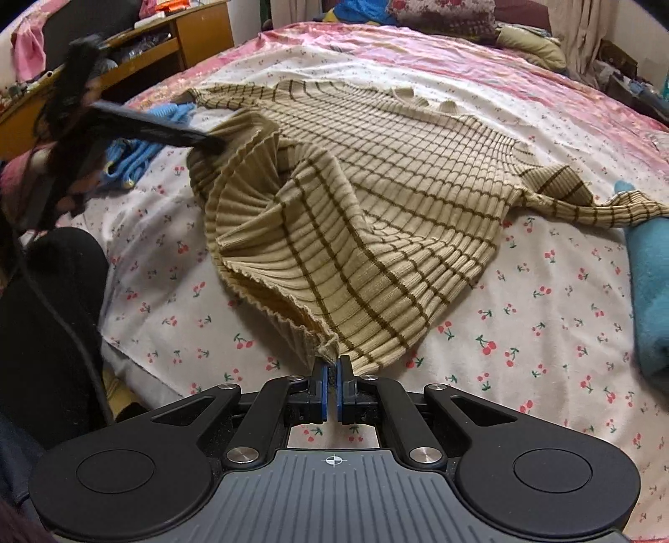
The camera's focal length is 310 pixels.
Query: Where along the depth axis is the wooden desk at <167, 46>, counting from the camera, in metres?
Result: 0.921 m.
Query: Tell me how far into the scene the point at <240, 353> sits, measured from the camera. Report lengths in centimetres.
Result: Around 22.5 cm.
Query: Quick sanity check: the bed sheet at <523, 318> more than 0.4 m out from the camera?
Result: No.
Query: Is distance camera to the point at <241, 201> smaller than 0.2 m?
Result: No.
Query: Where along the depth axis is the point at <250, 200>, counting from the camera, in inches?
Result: 10.0 in.
